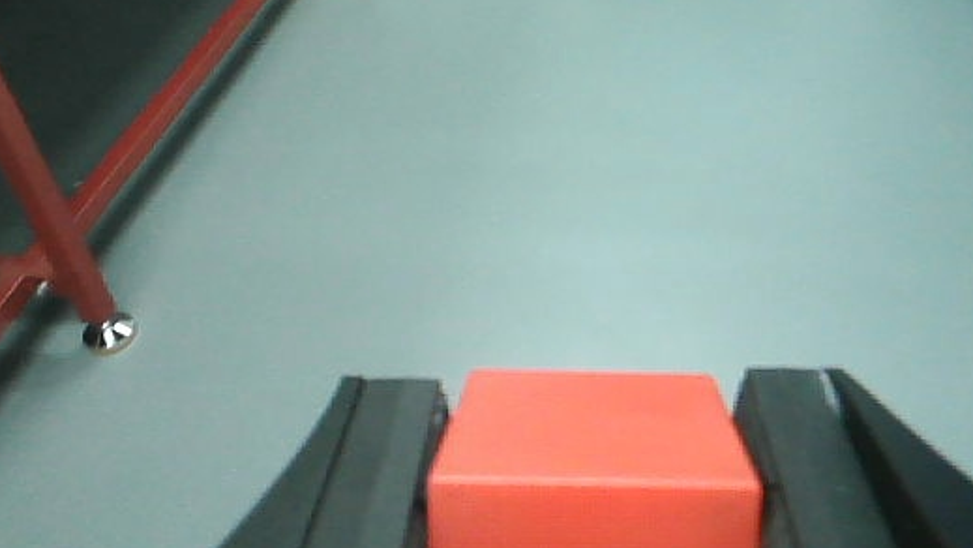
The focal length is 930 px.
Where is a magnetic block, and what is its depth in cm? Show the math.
Position in the image: (595, 515)
Edge pixels: (428, 517), (760, 517)
Size in pixels = 760 - 428 = 332 px
Actual size ≈ 3.5 cm
Depth = focal length × actual size / size in pixels = 930 × 3.5 / 332 = 9.8 cm
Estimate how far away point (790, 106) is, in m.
1.899
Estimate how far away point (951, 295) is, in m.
1.472
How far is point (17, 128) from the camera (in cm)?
123.1
